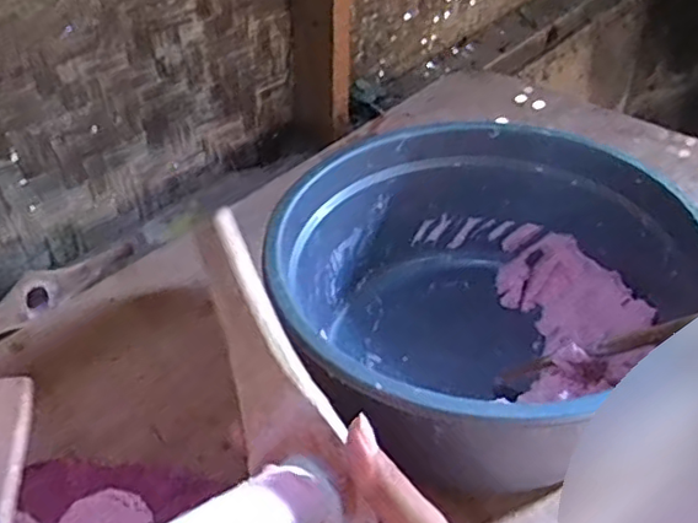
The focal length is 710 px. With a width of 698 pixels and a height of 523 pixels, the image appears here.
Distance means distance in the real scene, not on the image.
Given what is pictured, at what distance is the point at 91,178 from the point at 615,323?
734mm

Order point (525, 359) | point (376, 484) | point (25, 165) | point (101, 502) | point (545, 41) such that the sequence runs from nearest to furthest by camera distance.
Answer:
point (376, 484)
point (101, 502)
point (525, 359)
point (25, 165)
point (545, 41)

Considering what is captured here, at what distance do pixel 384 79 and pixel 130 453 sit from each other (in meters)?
0.95

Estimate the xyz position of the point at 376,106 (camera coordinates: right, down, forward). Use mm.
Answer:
(54, -297, 1365)

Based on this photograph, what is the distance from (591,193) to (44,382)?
62.6 cm

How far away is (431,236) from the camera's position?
0.88m

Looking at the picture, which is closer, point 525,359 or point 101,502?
point 101,502

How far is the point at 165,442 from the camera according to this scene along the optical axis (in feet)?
2.30

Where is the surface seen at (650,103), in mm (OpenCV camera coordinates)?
(917, -480, 2118)

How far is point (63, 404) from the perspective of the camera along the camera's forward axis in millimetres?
754

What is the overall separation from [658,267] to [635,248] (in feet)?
0.14

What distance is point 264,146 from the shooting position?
126.3 centimetres

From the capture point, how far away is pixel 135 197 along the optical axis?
1.10 m

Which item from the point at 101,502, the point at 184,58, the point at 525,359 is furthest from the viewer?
the point at 184,58

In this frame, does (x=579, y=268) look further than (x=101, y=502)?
Yes

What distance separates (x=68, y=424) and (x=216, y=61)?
612mm

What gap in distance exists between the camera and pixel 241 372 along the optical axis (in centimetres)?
36.2

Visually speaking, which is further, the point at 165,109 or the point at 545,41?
the point at 545,41

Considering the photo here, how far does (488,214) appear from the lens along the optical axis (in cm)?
86.1

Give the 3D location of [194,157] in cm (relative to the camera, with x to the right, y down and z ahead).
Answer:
(-24.6, -16.7, 116.3)

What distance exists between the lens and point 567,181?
0.79m

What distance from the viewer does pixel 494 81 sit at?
3.986ft

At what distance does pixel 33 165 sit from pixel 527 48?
3.407ft
